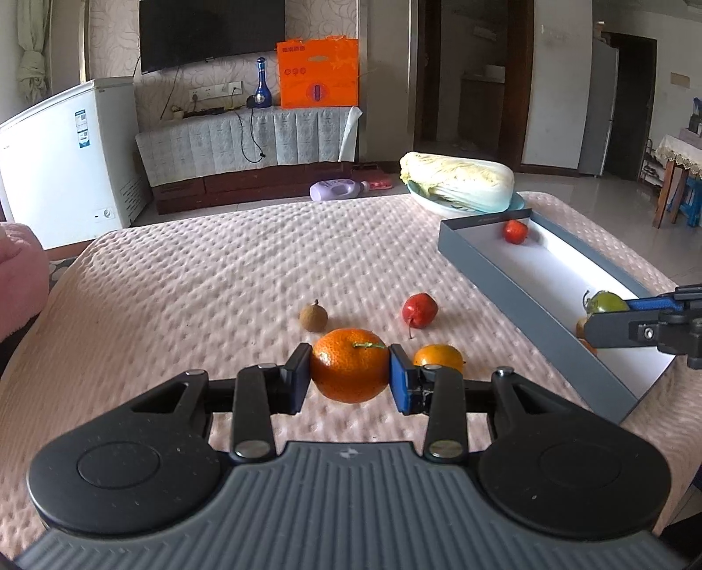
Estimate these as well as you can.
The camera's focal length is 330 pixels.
Does the red fruit located at (420, 310) measure less than 2 centimeters from side to side? Yes or no?
Answer:
No.
Depth to the red fruit located at (420, 310), please.
Answer:
28.5 centimeters.
Give me the direct distance from the TV cabinet located at (250, 144) to the large orange mandarin located at (350, 365).
Answer:
170.3 centimeters.
Distance, the brown longan located at (313, 317) to the red fruit located at (420, 310)?
Answer:
9.5 centimeters.
